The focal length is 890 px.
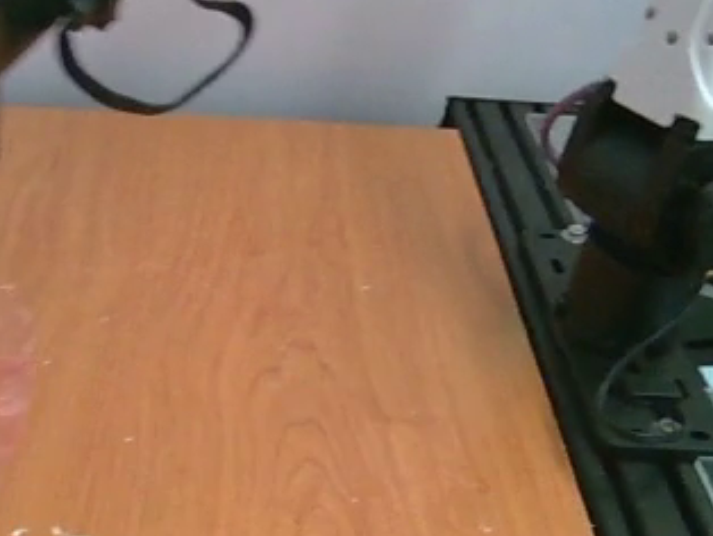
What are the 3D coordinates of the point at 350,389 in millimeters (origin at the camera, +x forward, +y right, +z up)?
(490, -4, -67)

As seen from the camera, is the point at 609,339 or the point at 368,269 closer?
the point at 609,339

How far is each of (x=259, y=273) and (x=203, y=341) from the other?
0.076 meters

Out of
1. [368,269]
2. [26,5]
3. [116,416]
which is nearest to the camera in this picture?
[26,5]

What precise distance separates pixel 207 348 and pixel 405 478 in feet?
0.447

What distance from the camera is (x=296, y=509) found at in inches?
16.39

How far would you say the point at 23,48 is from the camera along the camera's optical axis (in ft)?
0.679

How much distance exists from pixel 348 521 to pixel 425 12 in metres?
0.480

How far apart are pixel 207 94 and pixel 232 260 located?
258 mm

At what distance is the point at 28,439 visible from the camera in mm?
427

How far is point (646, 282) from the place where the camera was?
0.489 metres

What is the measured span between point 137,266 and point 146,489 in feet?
0.596

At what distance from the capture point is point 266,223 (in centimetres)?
61.2

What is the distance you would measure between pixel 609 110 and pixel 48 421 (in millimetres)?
323

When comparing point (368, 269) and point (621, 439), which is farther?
point (368, 269)

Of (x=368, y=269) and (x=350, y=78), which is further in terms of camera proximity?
(x=350, y=78)

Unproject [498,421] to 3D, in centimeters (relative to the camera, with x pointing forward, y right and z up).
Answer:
(48.5, 7.4, -8.2)

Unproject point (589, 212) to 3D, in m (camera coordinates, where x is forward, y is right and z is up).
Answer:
(0.485, 0.119, 0.028)

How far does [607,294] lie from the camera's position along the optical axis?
0.505m

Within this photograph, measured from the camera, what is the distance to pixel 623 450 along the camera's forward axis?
0.464 m

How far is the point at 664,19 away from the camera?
0.435m

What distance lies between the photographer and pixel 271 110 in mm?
793

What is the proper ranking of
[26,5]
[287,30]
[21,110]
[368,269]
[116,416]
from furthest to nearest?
1. [287,30]
2. [21,110]
3. [368,269]
4. [116,416]
5. [26,5]
